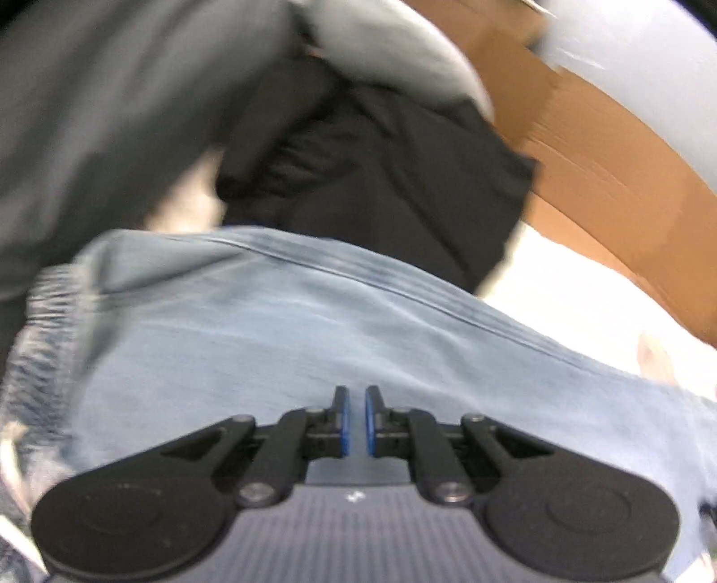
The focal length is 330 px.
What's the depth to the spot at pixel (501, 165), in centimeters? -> It's roughly 23.8 centimeters from the lens.
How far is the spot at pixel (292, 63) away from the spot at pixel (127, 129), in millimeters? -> Close to 146 millimeters.
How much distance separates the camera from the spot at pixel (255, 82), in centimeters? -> 21.5 centimeters, roughly.
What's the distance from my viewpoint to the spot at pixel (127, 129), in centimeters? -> The depth is 15.7 centimeters.
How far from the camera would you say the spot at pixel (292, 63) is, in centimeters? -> I'd estimate 21.7 centimeters.
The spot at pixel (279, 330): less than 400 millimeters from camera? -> Yes
